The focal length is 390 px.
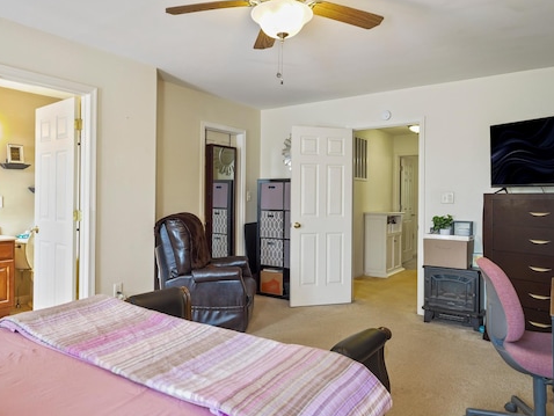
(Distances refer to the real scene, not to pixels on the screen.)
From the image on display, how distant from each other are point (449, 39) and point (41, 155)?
362 centimetres

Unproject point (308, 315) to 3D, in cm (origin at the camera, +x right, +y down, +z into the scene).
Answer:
(33, 115, 428)

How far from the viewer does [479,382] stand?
2.82 meters

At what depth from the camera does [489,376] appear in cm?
294

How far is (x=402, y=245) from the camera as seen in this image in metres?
7.54

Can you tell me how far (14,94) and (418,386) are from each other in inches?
185

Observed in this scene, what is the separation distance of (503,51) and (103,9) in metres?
3.13

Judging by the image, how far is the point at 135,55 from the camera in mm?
3290

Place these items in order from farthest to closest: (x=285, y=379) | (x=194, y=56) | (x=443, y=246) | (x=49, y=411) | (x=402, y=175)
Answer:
1. (x=402, y=175)
2. (x=443, y=246)
3. (x=194, y=56)
4. (x=285, y=379)
5. (x=49, y=411)

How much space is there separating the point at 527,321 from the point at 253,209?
3285mm

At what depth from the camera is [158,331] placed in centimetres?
165

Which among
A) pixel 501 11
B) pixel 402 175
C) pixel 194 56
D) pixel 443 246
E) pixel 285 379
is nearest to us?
pixel 285 379

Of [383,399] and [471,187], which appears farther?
[471,187]

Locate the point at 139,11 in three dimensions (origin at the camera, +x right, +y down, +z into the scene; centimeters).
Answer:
(-90, -129, 250)

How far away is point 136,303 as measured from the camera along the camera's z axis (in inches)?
80.9

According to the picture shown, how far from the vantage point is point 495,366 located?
311cm

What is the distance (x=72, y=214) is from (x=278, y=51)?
219cm

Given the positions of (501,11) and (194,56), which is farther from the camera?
(194,56)

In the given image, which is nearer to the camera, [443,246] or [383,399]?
[383,399]

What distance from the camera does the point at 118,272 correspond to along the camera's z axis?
3.36m

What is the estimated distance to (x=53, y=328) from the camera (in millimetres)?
1616

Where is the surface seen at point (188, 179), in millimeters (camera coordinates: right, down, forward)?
(-1041, -339, 4528)

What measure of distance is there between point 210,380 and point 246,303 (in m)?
2.34
